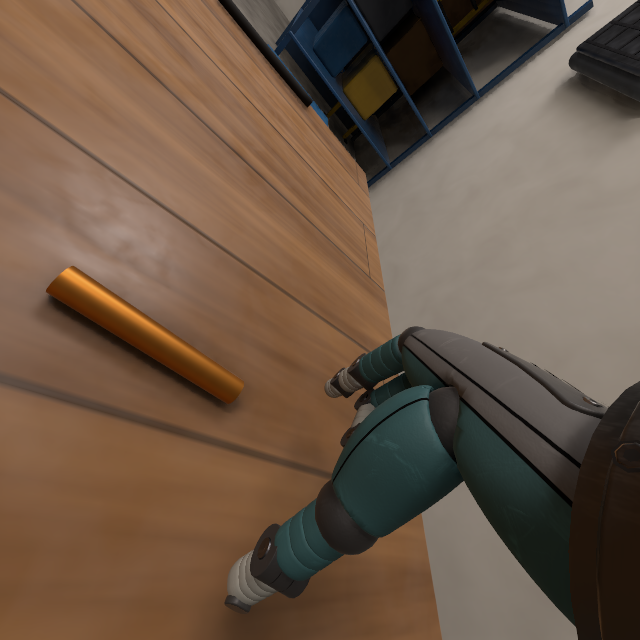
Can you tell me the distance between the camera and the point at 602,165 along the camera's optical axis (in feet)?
5.97

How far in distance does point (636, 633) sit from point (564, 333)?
1916 millimetres

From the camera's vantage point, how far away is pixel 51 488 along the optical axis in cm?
11.3

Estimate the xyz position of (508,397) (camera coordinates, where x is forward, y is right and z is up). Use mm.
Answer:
(62, 38, -16)

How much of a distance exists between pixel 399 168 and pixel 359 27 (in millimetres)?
1298

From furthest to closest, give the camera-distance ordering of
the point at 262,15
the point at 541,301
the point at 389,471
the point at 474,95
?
the point at 262,15
the point at 474,95
the point at 541,301
the point at 389,471

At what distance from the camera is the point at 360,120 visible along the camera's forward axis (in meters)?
3.33

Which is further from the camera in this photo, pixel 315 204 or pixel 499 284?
pixel 499 284

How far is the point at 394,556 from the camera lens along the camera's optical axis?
232 mm

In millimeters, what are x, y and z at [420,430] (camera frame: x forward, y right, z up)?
(70, 23, -25)

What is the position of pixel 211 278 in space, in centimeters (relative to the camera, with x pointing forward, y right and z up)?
(21.7, -7.7, 2.9)

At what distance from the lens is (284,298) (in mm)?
271

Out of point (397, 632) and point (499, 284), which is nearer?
point (397, 632)

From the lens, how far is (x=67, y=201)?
164 mm

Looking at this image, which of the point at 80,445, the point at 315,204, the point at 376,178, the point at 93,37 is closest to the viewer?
the point at 80,445

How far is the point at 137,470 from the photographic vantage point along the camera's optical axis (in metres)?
0.14

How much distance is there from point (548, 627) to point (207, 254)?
1723 millimetres

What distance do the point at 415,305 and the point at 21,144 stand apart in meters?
2.32

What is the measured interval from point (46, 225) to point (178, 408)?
0.365 ft

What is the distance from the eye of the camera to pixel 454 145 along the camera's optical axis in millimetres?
2951

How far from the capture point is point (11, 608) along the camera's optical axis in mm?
95

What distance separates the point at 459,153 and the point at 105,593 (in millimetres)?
3461

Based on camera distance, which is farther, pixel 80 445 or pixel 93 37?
pixel 93 37
